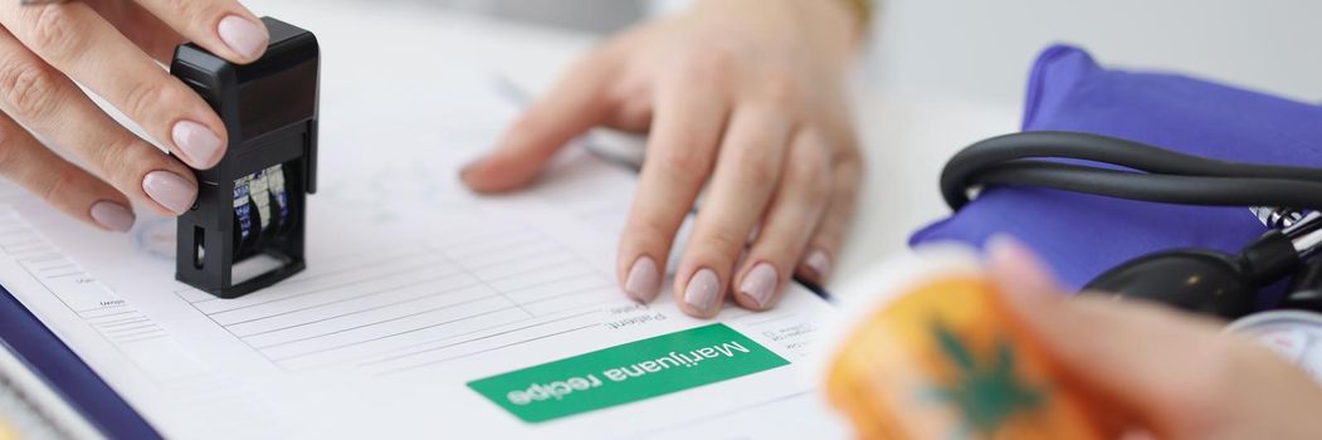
the depth at the black self-inking stamp? Tell me briefly.
=> Its depth is about 529 mm.
Okay, and how long is the black self-inking stamp? Tell me briefly.
=> Roughly 80 mm.
